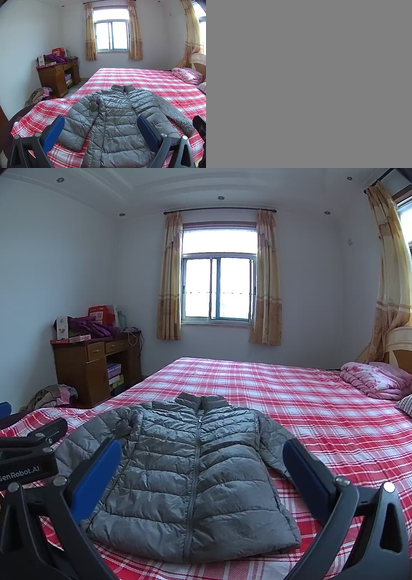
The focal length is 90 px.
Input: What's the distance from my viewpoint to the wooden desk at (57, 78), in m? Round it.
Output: 1.6 metres.
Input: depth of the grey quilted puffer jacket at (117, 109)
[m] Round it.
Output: 0.5 metres.
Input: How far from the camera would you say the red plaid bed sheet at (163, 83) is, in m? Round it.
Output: 0.9 metres.
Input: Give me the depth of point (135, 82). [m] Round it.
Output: 0.9 metres.
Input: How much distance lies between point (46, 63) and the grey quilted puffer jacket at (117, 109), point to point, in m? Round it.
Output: 1.8 metres.
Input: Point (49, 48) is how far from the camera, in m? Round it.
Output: 1.9 metres.
